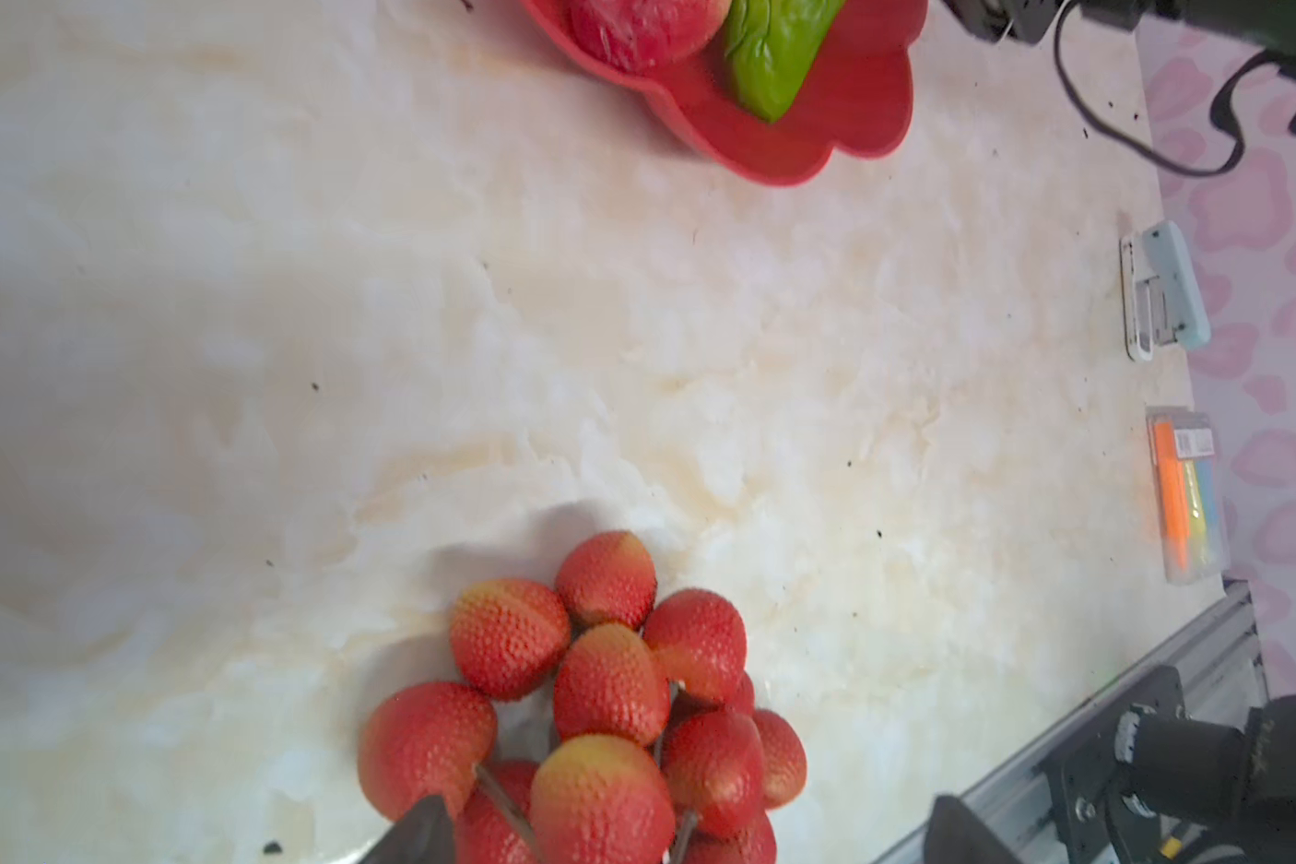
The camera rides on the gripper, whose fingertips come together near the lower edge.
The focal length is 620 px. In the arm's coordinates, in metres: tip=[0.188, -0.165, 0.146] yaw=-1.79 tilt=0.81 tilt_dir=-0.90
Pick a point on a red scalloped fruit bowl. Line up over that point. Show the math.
Red scalloped fruit bowl: pixel (856, 99)
Where the gripper would land: (472, 704)
Error right in the picture: about 0.169 m
Error up in the picture: about 0.246 m
Picture right, in the arm's axes = (cos(yaw), sin(yaw)) = (cos(-1.79), sin(-1.79)) = (-0.217, -0.976)
Picture up, in the arm's axes = (-sin(yaw), cos(yaw)) = (0.976, -0.217)
Move = error right * picture right + error up * picture up = 0.169 * (-0.217, -0.976) + 0.246 * (0.976, -0.217) = (0.203, -0.218) m
Goal = tip + move = (0.188, -0.165) + (0.203, -0.218) = (0.391, -0.383) m
Distance to move = sqrt(0.203^2 + (-0.218)^2) = 0.298 m
Lined up already (within 0.02 m)? 0.298 >= 0.02, so no
